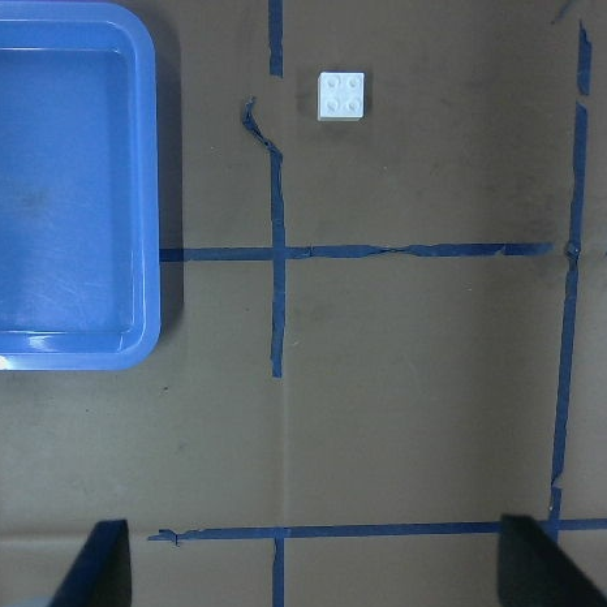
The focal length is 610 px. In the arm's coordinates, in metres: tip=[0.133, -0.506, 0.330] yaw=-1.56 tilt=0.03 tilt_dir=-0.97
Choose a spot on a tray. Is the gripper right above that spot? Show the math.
Tray: pixel (4, 220)
Going straight down, the gripper lands at: (271, 344)
Error right in the picture ≈ -0.207 m
Error up in the picture ≈ 0.103 m
Picture right, in the arm's axes = (cos(yaw), sin(yaw)) = (cos(-1.56), sin(-1.56)) = (0.011, -1.000)
Picture up, in the arm's axes = (-sin(yaw), cos(yaw)) = (1.000, 0.011)
Move = error right * picture right + error up * picture up = -0.207 * (0.011, -1.000) + 0.103 * (1.000, 0.011) = (0.101, 0.208) m
Goal = tip + move = (0.133, -0.506) + (0.101, 0.208) = (0.234, -0.298) m
Distance to move = sqrt(0.101^2 + 0.208^2) = 0.231 m
Lined up (within 0.02 m)? 0.231 >= 0.02, so no
